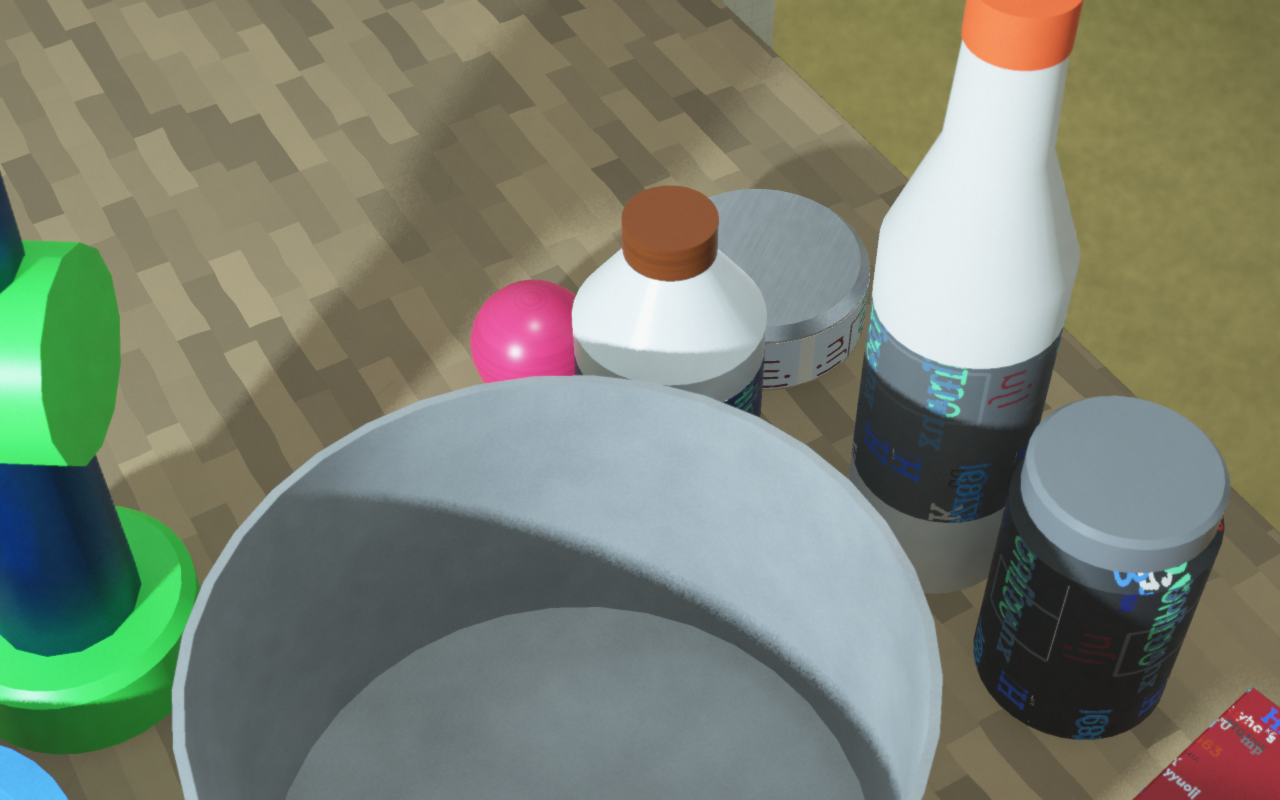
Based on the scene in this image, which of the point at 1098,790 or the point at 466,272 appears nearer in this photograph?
the point at 1098,790

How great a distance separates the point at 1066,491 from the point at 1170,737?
0.118 metres

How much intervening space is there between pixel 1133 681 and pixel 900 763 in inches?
3.59

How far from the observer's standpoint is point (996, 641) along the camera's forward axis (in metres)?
0.562

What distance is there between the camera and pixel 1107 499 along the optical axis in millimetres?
507

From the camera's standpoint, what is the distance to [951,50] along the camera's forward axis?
6.967 ft

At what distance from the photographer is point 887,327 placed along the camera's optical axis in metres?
0.539

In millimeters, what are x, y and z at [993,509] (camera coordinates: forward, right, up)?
(585, 117, -36)

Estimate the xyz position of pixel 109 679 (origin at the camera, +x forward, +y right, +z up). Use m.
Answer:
(0.553, -0.166, -0.088)

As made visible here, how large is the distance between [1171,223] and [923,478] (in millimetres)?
1447

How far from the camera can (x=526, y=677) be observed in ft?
1.929

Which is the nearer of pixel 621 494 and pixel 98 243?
pixel 621 494

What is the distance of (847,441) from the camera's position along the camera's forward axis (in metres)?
0.661

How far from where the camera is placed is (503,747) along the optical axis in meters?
0.570

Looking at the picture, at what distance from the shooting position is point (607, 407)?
1.748 feet

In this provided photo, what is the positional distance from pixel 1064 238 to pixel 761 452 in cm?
10.8

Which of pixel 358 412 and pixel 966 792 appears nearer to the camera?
pixel 966 792

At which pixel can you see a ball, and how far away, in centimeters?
[524,332], 64.0 centimeters
